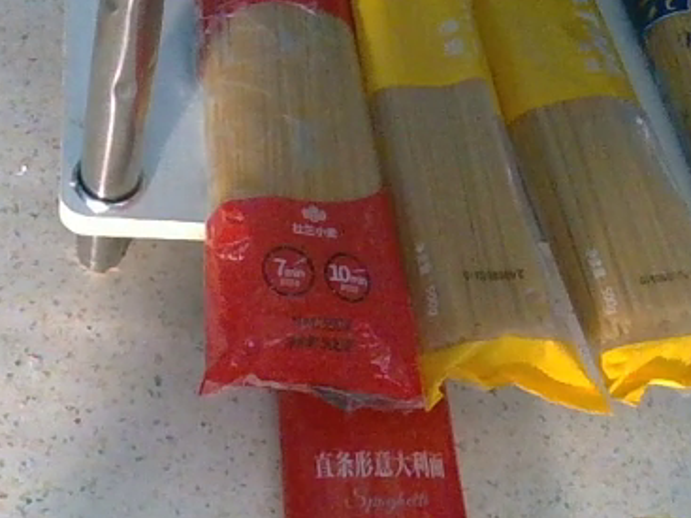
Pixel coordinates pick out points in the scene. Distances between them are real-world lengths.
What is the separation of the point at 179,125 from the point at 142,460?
0.500 feet

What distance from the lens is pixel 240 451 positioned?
335 mm

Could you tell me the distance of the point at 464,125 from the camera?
1.140 ft

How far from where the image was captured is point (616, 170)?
1.225 ft

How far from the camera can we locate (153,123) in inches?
12.81

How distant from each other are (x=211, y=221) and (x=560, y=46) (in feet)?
0.724

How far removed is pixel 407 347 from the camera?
0.296 meters

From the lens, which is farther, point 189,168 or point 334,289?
point 189,168

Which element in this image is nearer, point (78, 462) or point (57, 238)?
point (78, 462)

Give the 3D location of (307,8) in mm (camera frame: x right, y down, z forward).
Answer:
(-18, -118, 351)

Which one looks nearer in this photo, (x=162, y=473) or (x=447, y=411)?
(x=162, y=473)

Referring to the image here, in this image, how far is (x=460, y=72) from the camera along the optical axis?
0.361m

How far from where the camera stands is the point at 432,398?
0.963ft

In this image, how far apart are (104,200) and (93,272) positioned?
2.61 inches

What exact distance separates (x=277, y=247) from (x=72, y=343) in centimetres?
12.0

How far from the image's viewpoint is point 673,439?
0.430 metres

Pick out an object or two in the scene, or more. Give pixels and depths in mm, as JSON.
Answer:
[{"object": "red pack", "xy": [296, 157], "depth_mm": 307}, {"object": "shiny shelf leg", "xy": [132, 25], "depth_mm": 219}]

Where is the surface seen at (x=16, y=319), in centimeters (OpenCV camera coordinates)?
(-15.3, 2.8, 32.4)
